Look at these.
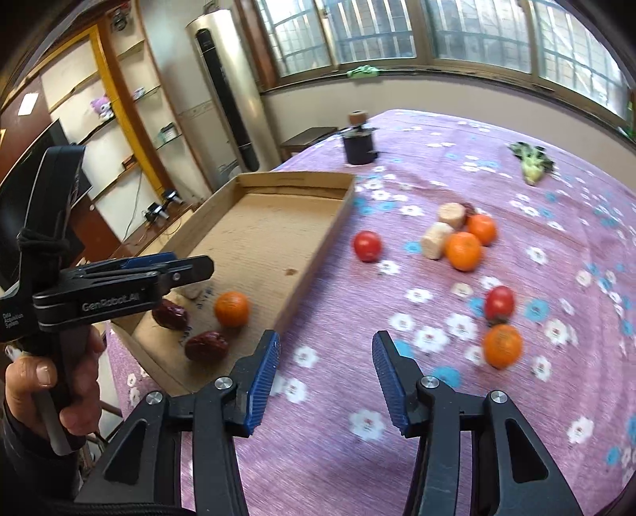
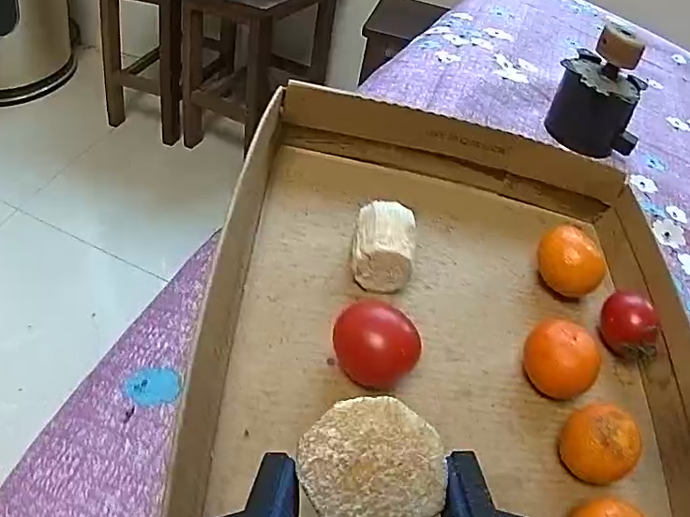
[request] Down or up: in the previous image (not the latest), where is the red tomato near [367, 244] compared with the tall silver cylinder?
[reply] down
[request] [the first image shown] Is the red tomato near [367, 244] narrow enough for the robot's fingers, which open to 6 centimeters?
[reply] yep
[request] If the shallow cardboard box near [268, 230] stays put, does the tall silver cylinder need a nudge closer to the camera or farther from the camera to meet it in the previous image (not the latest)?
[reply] closer
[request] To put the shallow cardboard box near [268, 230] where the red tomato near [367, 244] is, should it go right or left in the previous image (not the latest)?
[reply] right
